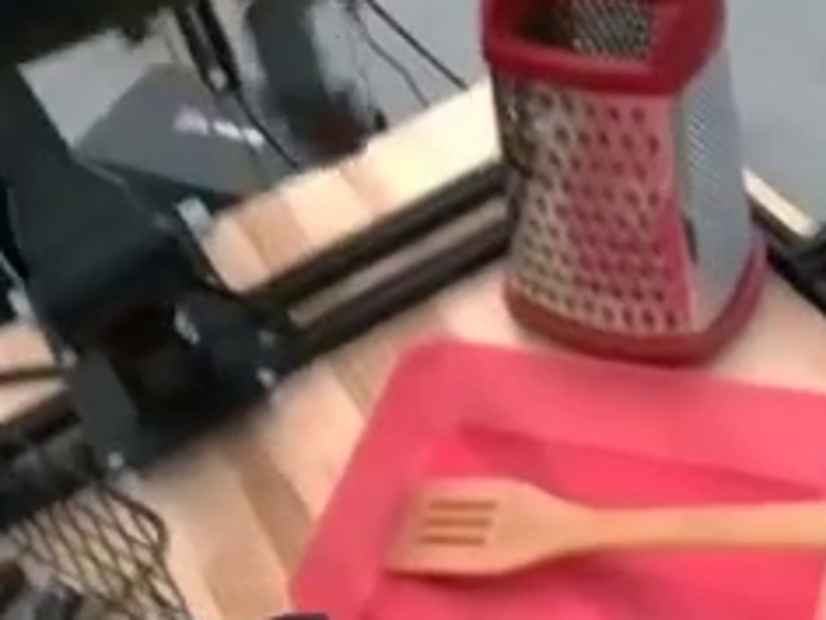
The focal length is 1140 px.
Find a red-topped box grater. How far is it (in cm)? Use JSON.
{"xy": [607, 138], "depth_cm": 58.4}
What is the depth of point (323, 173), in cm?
86.7
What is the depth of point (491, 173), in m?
0.812
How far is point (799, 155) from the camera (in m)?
2.066
